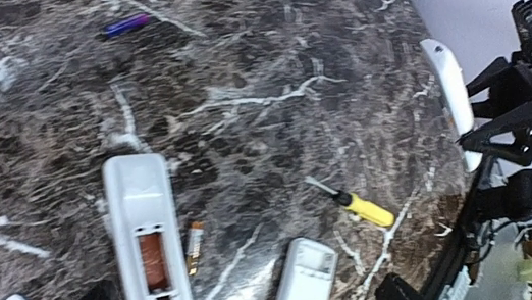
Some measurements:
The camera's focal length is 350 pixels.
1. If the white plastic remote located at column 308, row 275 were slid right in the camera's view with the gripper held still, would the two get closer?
no
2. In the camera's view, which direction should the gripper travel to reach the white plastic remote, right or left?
right
